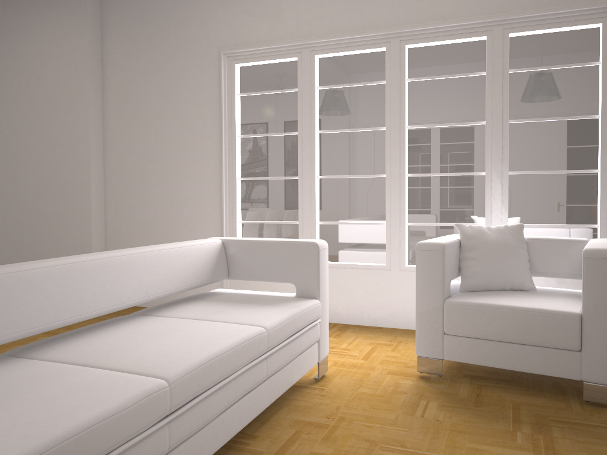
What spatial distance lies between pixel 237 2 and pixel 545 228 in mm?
3358

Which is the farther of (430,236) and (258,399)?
(430,236)

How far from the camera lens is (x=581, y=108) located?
3.94 metres

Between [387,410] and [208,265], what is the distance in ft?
4.26

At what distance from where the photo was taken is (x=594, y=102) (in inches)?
154

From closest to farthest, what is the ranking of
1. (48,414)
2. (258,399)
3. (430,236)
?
1. (48,414)
2. (258,399)
3. (430,236)

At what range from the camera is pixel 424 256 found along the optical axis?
321 cm

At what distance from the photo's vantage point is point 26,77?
5655mm

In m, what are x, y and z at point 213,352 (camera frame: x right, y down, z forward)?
(-0.34, 0.52, 2.01)

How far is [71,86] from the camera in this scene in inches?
214

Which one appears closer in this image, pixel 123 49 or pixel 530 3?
pixel 530 3

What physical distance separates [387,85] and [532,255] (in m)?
1.86

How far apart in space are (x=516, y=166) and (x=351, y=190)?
135 centimetres

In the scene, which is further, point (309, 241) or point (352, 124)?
point (352, 124)

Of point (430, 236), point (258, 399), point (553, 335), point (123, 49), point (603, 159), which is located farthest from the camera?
point (123, 49)

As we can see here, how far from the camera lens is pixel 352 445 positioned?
2348 millimetres

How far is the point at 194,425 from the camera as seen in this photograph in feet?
6.15

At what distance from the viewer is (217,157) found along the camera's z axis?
5.04 meters

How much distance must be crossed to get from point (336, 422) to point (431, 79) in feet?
9.52

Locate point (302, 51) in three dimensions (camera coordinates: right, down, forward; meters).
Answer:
(-0.01, -1.47, 4.69)

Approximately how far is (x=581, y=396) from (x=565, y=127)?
2.04 meters

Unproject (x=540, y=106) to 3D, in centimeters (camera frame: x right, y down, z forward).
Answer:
(182, -85, 404)

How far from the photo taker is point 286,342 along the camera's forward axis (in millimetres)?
2628
